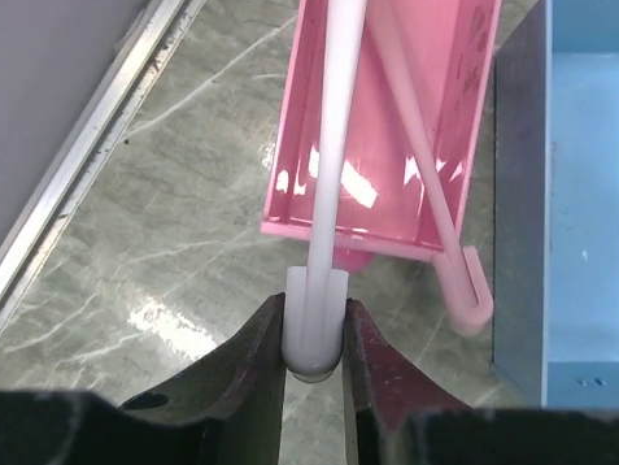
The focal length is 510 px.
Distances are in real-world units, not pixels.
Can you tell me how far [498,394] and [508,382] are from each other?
0.097ft

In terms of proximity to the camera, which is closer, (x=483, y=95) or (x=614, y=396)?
(x=483, y=95)

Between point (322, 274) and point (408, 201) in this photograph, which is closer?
point (322, 274)

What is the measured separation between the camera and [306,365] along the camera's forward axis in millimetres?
128

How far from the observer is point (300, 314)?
13.0 cm

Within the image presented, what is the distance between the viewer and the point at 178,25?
266 millimetres

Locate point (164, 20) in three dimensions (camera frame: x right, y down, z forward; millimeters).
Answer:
(-74, -109, 268)

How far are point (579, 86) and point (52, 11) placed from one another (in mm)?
253

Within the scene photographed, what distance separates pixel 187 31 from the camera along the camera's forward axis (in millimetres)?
264

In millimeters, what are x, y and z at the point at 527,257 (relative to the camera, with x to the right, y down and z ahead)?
(92, 11, 208)

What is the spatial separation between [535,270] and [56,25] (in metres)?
0.24

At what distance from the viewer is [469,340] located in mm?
259

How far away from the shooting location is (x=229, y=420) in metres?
0.06

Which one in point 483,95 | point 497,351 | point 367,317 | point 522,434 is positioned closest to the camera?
point 522,434

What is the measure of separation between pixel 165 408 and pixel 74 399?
0.04m

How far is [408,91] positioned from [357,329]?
0.13 meters

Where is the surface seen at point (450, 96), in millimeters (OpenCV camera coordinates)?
(67, -64, 236)

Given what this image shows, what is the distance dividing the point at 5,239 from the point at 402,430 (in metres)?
0.29

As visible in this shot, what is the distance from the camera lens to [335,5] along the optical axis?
0.13 metres

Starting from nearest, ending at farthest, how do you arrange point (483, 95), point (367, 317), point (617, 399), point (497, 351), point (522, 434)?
point (522, 434)
point (367, 317)
point (483, 95)
point (617, 399)
point (497, 351)

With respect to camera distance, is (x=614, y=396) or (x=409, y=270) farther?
(x=409, y=270)

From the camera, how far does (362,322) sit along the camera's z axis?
4.69 inches

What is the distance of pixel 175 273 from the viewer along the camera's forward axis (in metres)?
0.26
